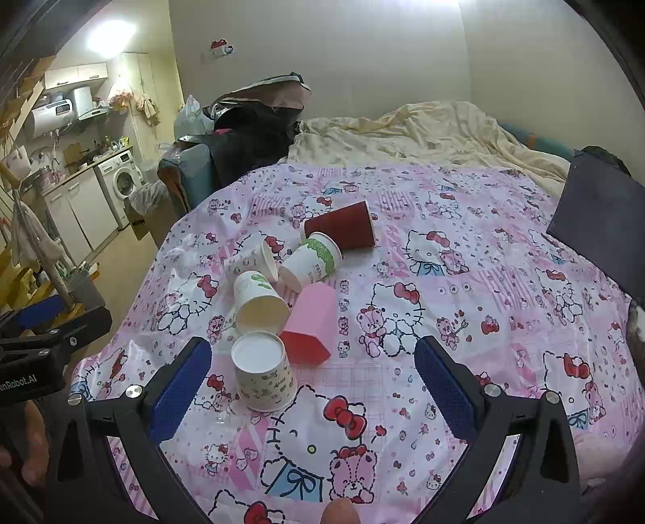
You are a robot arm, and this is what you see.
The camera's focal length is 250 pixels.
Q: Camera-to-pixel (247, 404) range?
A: 9.5 inches
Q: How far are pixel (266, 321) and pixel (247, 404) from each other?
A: 4.4 inches
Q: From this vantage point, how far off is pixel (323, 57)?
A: 47.7 inches
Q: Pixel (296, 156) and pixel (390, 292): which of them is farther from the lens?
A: pixel (296, 156)
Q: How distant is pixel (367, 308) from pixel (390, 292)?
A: 2.0 inches
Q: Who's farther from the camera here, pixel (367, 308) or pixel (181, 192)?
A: pixel (181, 192)
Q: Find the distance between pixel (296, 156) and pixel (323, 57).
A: 38.3 inches
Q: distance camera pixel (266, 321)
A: 12.4 inches
